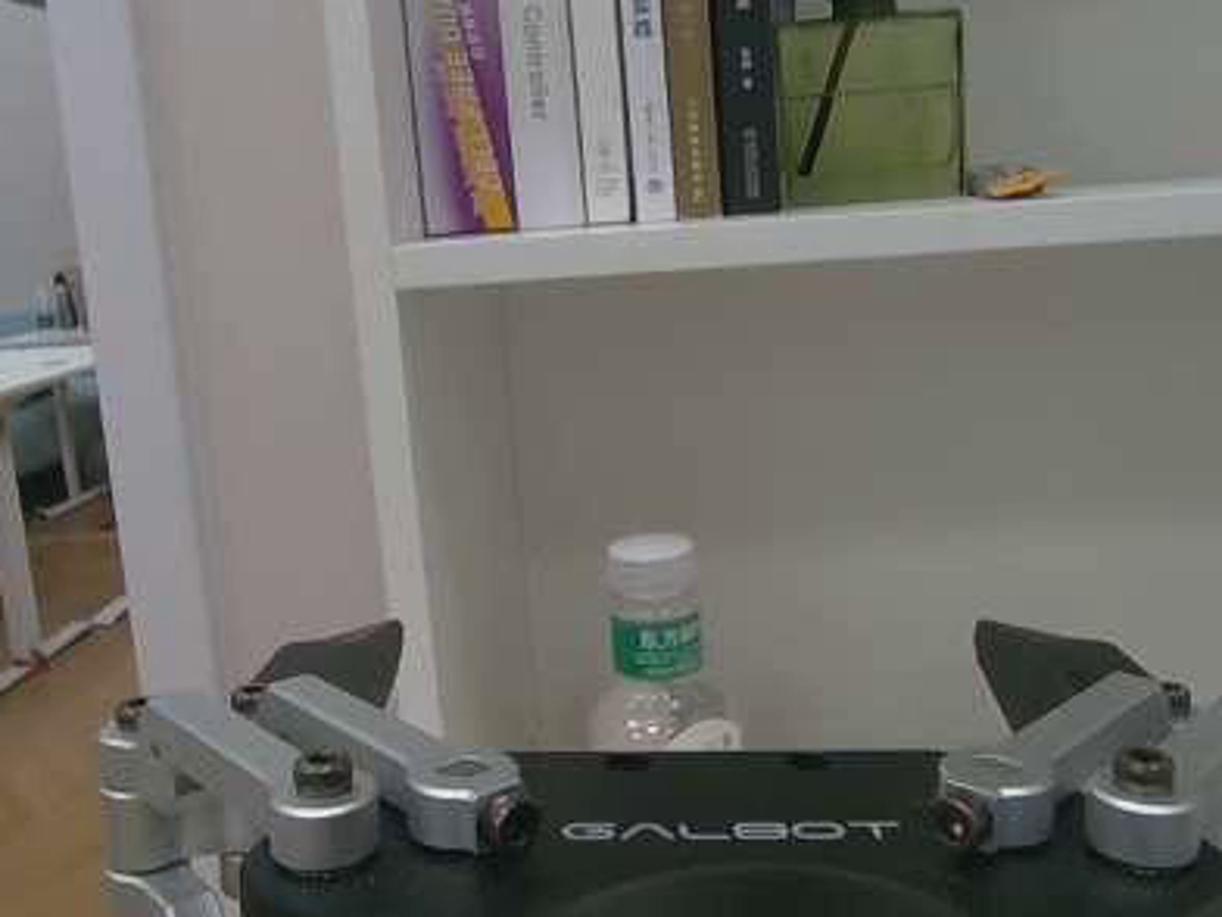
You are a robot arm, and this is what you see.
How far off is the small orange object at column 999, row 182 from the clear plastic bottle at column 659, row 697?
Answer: It's about 27.2 centimetres.
